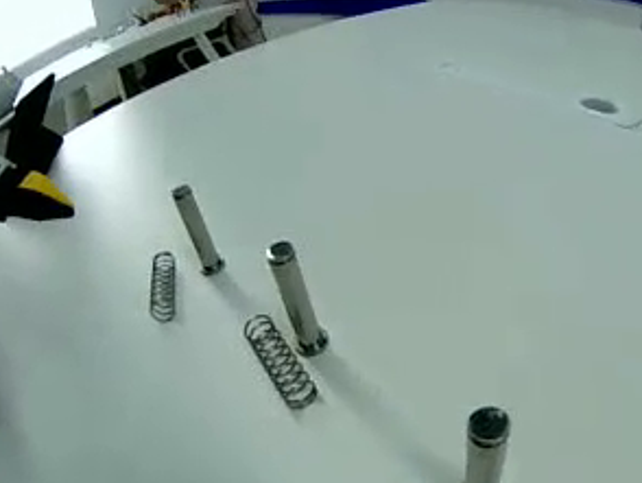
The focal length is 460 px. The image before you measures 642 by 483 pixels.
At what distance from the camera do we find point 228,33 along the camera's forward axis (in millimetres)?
2393

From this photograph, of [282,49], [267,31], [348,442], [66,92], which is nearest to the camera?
[348,442]

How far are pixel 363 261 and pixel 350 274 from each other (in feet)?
0.039

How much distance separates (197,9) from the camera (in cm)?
234.6

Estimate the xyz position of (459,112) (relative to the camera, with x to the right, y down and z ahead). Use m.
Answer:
(0.125, -0.125, 0.413)

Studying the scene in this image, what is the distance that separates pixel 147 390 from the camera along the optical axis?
0.720 ft

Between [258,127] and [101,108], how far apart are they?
4268 mm

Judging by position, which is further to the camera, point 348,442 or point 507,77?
point 507,77

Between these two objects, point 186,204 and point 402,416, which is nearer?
point 402,416

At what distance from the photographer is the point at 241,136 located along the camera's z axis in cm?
46.0

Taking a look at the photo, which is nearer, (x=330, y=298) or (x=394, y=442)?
(x=394, y=442)

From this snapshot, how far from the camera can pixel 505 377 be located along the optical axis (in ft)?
0.588

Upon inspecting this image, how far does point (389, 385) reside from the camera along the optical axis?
0.622ft

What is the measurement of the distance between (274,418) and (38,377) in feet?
0.576

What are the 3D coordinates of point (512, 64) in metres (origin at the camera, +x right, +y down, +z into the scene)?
(0.230, -0.237, 0.529)

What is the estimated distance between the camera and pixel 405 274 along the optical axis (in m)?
0.246

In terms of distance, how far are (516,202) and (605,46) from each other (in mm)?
547

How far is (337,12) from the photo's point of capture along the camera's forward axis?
3.258 meters

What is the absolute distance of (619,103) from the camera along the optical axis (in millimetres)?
400

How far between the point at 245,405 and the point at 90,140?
578 mm

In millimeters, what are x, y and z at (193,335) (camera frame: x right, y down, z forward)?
(-71, 48, 243)

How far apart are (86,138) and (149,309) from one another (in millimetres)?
505

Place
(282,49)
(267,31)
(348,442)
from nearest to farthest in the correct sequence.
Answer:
(348,442), (282,49), (267,31)
